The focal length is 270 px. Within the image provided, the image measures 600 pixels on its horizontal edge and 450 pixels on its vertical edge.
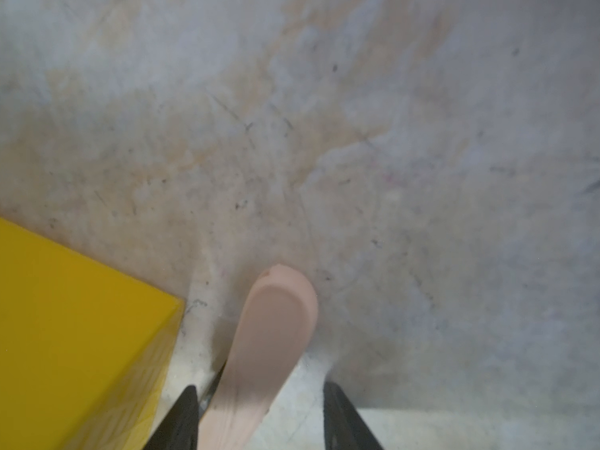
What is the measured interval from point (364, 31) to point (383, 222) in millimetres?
46

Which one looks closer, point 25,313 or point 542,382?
point 25,313

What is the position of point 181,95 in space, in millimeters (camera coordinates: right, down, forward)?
(-36, -36, 77)

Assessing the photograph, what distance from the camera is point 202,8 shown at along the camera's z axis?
2.80 inches

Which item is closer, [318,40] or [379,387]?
[318,40]

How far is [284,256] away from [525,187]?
0.211 feet

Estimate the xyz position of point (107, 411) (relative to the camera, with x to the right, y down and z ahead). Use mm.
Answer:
(-48, 43, 59)

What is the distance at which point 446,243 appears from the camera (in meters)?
0.081

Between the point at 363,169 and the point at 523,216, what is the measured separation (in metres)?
0.041

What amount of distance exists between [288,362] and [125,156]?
0.083m

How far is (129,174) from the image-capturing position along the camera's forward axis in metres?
0.084

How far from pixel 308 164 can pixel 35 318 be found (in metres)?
0.085

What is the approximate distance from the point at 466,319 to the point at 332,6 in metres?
0.088

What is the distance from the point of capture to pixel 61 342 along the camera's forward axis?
0.196 feet

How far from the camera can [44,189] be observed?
3.48 inches

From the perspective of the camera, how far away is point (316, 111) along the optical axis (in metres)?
0.075

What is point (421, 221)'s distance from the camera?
80 millimetres

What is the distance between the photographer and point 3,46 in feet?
0.253

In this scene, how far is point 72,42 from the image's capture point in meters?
0.075

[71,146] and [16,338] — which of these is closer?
[16,338]

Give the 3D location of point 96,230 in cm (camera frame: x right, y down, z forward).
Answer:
(-7.6, 0.2, 9.1)
